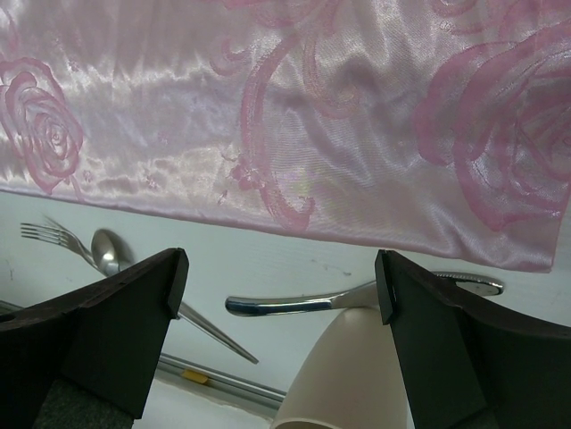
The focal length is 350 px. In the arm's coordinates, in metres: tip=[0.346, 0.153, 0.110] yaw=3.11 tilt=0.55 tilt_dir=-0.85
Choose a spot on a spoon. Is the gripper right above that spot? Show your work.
Spoon: at (108, 259)
Going straight down, the gripper lands at: (340, 182)
Gap right in the image ≈ -0.232 m
Gap up in the image ≈ -0.117 m
Image right, in the arm's axes = (cos(yaw), sin(yaw)) = (cos(3.11), sin(3.11)) = (-1.000, 0.032)
Image up, in the arm's axes = (-sin(yaw), cos(yaw)) = (-0.032, -1.000)
Move = gap right × image right + gap up × image up = -0.232 × (-1.000, 0.032) + (-0.117) × (-0.032, -1.000) = (0.236, 0.110) m
Goal = tip + move = (0.346, 0.153) + (0.236, 0.110) = (0.582, 0.263) m
Distance to move = √(0.236² + 0.110²) = 0.260 m
Lined up (within 0.02 m)? 0.260 ≥ 0.02, so no
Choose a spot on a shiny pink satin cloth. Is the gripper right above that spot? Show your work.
Shiny pink satin cloth: at (399, 124)
Going straight down, the gripper lands at: (340, 182)
Gap right in the image ≈ 0.032 m
Gap up in the image ≈ 0.040 m
Image right, in the arm's axes = (cos(yaw), sin(yaw)) = (cos(3.11), sin(3.11)) = (-1.000, 0.032)
Image up, in the arm's axes = (-sin(yaw), cos(yaw)) = (-0.032, -1.000)
Move = gap right × image right + gap up × image up = 0.032 × (-1.000, 0.032) + 0.040 × (-0.032, -1.000) = (-0.033, -0.039) m
Goal = tip + move = (0.346, 0.153) + (-0.033, -0.039) = (0.313, 0.114) m
Distance to move = √((-0.033)² + (-0.039)²) = 0.051 m
Lined up (within 0.02 m)? 0.051 ≥ 0.02, so no
